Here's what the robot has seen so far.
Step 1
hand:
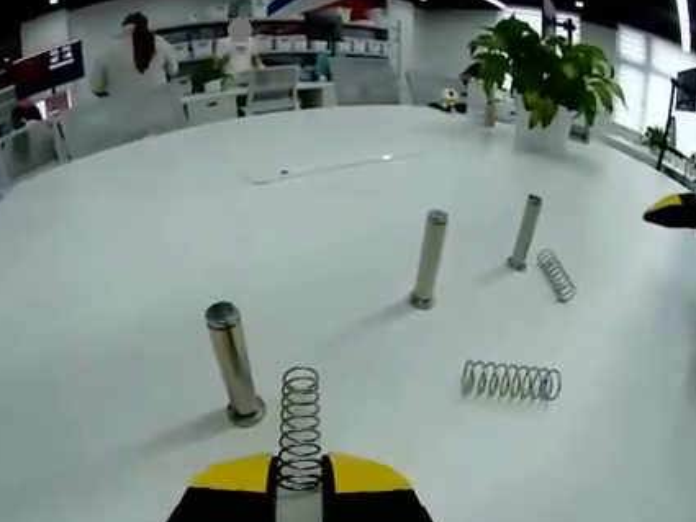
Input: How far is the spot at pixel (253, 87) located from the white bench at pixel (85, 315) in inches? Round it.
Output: 112in
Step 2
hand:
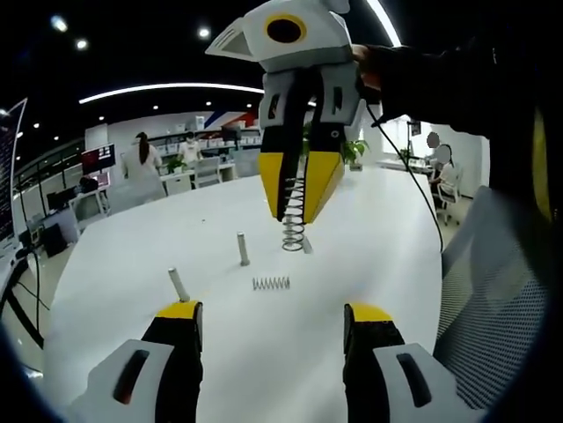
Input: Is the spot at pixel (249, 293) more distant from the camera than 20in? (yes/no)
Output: no
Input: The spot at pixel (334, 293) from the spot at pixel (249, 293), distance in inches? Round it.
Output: 5in
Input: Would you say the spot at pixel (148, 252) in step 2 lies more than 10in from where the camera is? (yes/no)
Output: yes
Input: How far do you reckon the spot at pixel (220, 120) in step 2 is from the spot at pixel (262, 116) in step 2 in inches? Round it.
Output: 256in
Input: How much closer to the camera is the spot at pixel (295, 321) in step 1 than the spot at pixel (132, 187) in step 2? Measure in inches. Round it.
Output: 30in
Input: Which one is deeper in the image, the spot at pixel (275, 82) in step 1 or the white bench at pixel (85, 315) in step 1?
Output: the spot at pixel (275, 82) in step 1
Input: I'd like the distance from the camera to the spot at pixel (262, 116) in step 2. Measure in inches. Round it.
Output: 5in
